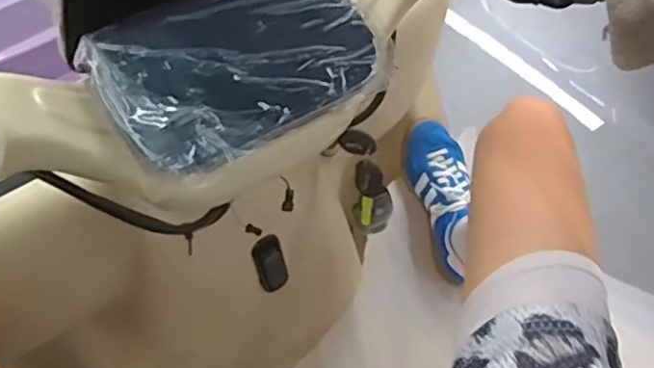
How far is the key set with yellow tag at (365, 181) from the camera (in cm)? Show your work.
Opposite edges: (353, 128), (379, 232)
True size: about 10.8 cm
Size in the image = sqrt((379 - 353)^2 + (232 - 128)^2) = 107 px
Focal length: about 650 px
Distance from the camera = focal length * true size / size in the image = 650 * 10.8 / 107 = 65.6 cm
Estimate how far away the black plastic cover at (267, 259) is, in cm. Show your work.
Opposite edges: (261, 237), (277, 290)
True size: about 5.6 cm
Size in the image = sqrt((277 - 261)^2 + (290 - 237)^2) = 55 px
Distance from the camera = focal length * true size / size in the image = 650 * 5.6 / 55 = 66.2 cm
